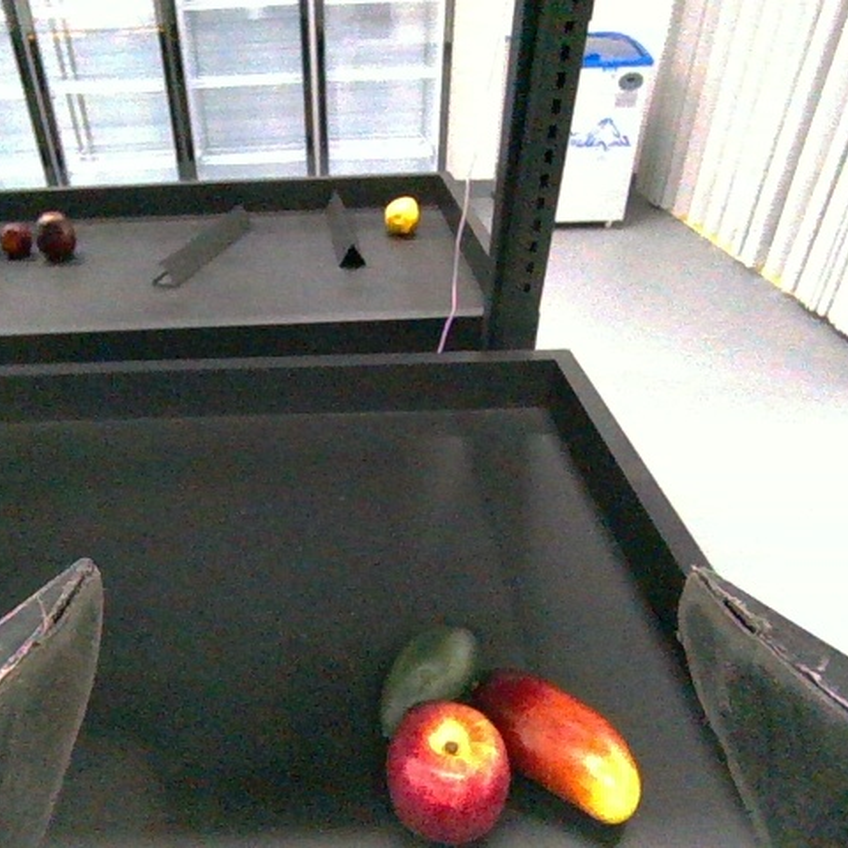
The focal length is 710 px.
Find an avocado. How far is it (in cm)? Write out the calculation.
Location: (430, 675)
Endpoints: (380, 699), (478, 642)
Size in the image = √((478 − 380)² + (699 − 642)²) = 113 px
Actual size ≈ 8.7 cm
Distance = focal length × actual size ÷ size in the image = 710 × 8.7 ÷ 113 = 54.7 cm
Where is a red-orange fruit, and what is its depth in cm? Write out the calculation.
Location: (562, 744)
Endpoints: (537, 782), (586, 704)
Size in the image = √((586 − 537)² + (782 − 704)²) = 92 px
Actual size ≈ 6.1 cm
Distance = focal length × actual size ÷ size in the image = 710 × 6.1 ÷ 92 = 47.1 cm
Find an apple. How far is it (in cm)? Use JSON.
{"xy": [447, 771], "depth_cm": 43.1}
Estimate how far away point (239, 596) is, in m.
0.64
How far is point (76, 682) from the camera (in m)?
0.09
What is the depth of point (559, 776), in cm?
45.9
